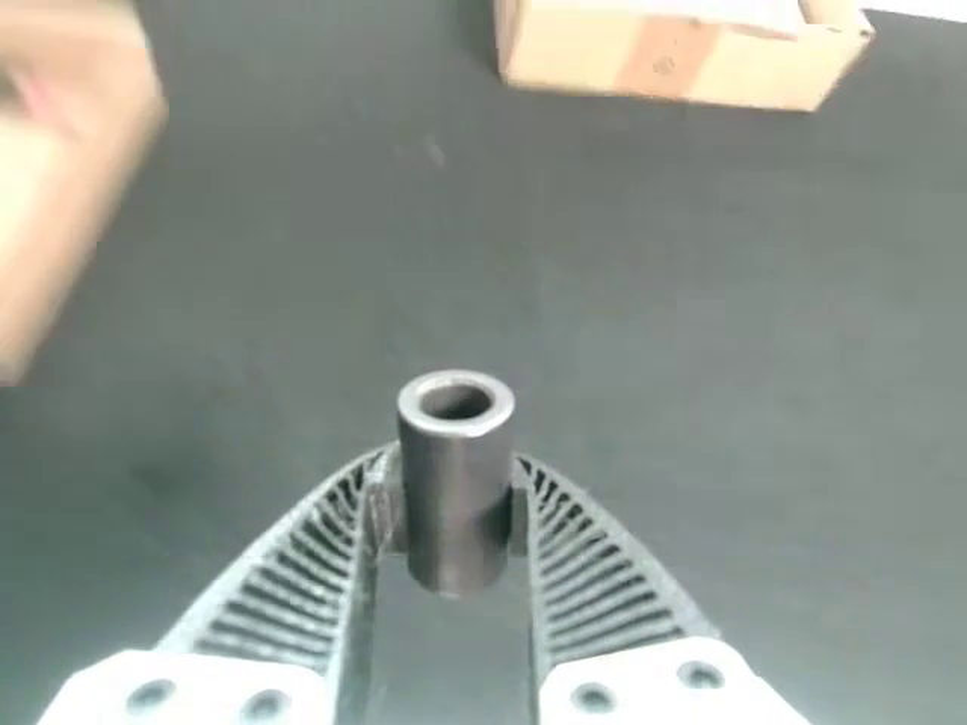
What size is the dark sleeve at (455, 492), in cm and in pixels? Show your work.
Actual span ≈ 4.2 cm
Edges: (455, 369), (455, 595)
Span in the image = 595 - 369 = 226 px
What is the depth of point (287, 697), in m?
0.07
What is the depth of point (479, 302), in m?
0.28
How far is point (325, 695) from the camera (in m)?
0.07
